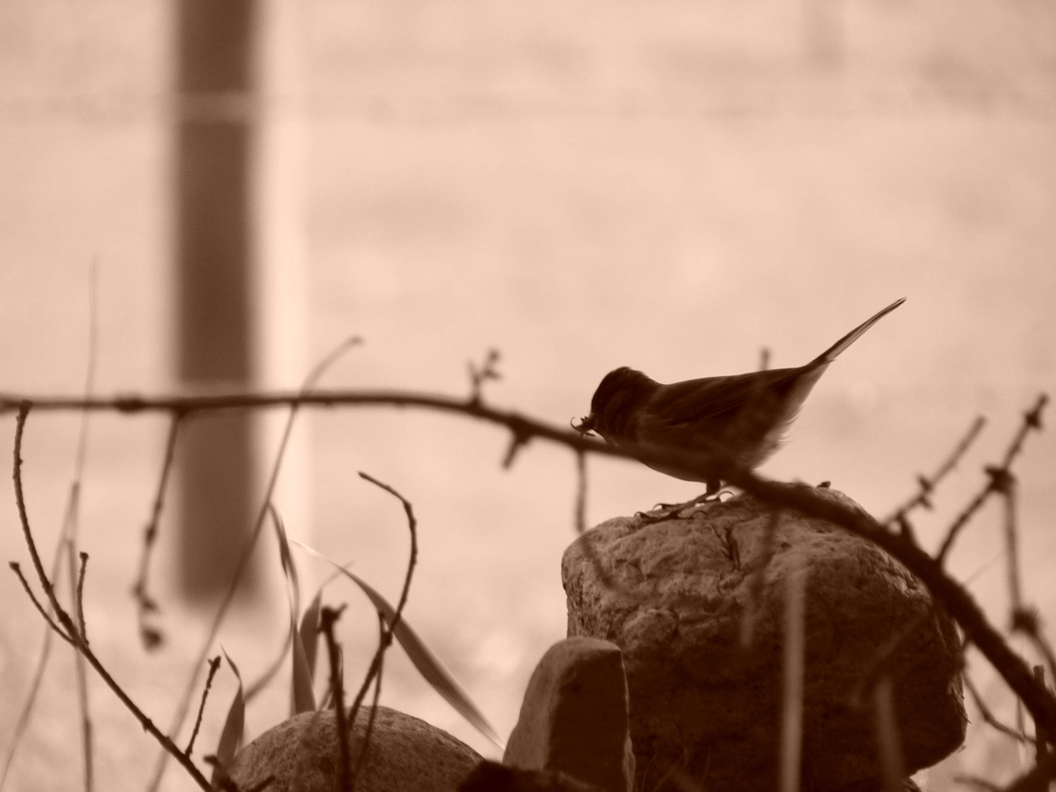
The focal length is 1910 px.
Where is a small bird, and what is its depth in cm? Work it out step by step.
Location: (709, 411)
Opposite edges: (582, 433), (902, 300)
Apparent span = √((902 − 582)² + (433 − 300)²) = 347 px
Physical span ≈ 15.8 cm
Depth = focal length × physical span / apparent span = 1910 × 15.8 / 347 = 87.0 cm
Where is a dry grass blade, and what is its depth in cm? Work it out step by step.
Location: (420, 655)
Opposite edges: (296, 541), (503, 748)
Apparent span = √((503 − 296)² + (748 − 541)²) = 293 px
Physical span ≈ 10.5 cm
Depth = focal length × physical span / apparent span = 1910 × 10.5 / 293 = 68.4 cm
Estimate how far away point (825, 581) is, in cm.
65.9
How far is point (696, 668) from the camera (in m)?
0.665
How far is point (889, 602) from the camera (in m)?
0.662
